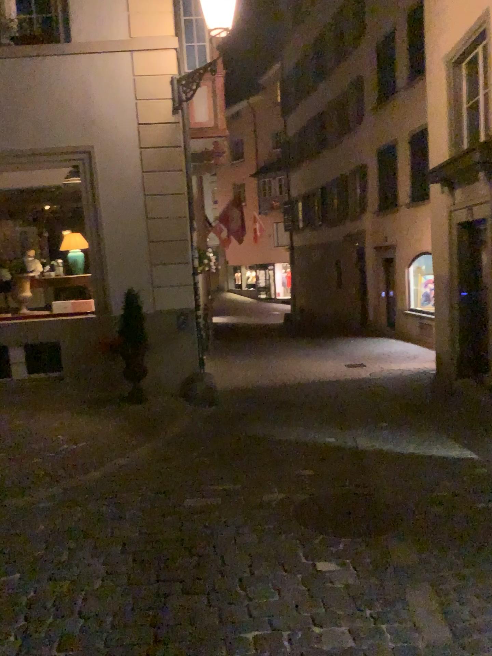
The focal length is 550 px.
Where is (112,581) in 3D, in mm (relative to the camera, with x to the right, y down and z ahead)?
(-689, 1360, 2844)

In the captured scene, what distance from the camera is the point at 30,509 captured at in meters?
3.83

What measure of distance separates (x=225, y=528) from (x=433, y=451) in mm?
2100

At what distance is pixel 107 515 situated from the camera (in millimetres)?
3697

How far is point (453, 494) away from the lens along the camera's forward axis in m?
3.86

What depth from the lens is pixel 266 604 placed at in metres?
2.58

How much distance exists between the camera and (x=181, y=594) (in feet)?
8.85

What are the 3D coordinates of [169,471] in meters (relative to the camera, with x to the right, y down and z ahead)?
(-0.64, 1.28, 4.62)

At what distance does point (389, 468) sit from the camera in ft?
14.6

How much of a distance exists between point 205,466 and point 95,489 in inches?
37.3

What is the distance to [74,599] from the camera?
2.68 meters

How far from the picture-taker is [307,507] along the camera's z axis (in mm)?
3783

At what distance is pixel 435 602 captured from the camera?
2586 mm

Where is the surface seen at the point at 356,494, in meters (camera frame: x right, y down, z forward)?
(0.81, 1.27, 3.99)
